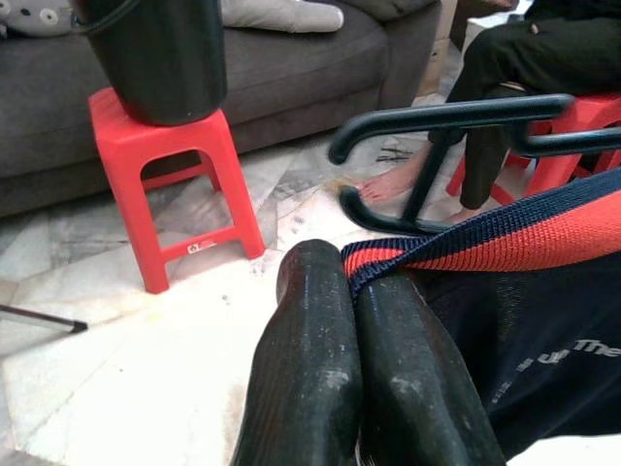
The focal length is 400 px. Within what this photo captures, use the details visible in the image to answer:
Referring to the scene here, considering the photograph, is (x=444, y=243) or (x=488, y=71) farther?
(x=488, y=71)

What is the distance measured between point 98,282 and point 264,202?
0.527m

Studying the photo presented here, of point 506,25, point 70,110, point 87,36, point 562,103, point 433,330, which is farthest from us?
point 70,110

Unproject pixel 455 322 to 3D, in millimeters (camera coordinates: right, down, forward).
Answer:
(37, 24, 103)

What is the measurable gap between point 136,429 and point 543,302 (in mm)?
881

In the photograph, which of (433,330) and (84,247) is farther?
(84,247)

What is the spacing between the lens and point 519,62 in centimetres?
81.6

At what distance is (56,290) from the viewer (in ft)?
3.299

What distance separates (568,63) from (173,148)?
85.5 cm

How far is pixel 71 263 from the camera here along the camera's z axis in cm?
107.2

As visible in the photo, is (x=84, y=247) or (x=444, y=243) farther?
(x=84, y=247)

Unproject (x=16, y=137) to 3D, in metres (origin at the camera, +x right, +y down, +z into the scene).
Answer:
(-0.723, -0.229, 0.945)

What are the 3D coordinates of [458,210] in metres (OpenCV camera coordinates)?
(0.471, -0.071, 1.278)

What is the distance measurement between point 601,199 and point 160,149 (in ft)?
2.813

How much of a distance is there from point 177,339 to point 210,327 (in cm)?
7.9

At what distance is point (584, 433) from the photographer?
0.151 meters

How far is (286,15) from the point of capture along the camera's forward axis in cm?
115.0

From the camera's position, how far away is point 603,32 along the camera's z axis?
2.675ft

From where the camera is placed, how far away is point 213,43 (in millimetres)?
773

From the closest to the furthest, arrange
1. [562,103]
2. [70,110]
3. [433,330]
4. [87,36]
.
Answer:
[433,330] < [562,103] < [87,36] < [70,110]

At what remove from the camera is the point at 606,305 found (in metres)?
0.111

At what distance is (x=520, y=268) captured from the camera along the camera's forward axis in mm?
79

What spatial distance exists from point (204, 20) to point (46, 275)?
789mm
